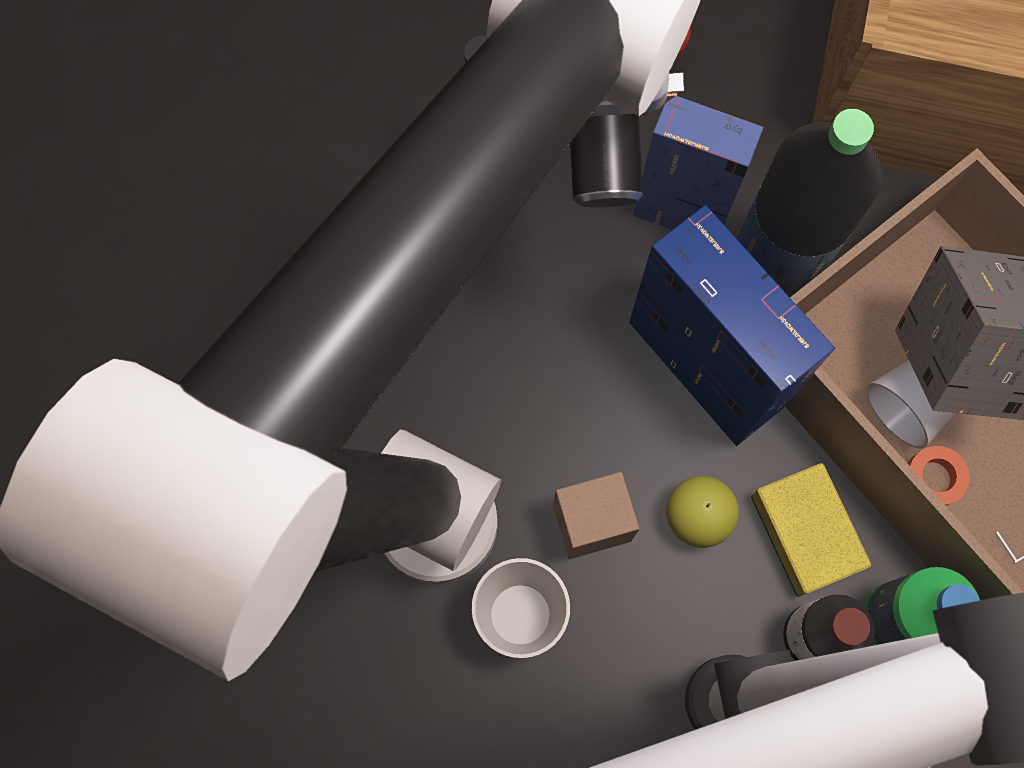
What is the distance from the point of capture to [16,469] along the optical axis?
0.423m

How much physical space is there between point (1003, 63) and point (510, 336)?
0.503 m

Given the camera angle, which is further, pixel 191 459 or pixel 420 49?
pixel 420 49

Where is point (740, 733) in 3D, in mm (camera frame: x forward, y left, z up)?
(551, -101, -155)

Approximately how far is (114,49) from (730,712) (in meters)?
0.902

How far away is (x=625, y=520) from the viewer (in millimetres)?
1086

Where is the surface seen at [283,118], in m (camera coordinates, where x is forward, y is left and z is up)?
(1.277, 0.234, 0.272)

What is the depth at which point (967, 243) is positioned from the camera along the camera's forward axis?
1238 millimetres

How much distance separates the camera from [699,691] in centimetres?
109.6

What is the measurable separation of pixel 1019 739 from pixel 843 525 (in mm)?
629

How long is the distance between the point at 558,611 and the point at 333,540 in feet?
1.831

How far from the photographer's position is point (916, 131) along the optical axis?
118.7 cm

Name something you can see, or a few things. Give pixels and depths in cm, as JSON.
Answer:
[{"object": "cup", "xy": [520, 608], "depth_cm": 114.5}]

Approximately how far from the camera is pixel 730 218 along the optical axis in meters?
1.249

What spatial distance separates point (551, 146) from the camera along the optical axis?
0.594 m

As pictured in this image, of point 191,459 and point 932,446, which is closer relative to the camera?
point 191,459

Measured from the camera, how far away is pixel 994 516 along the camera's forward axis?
45.98 inches

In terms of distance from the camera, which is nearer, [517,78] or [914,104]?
[517,78]
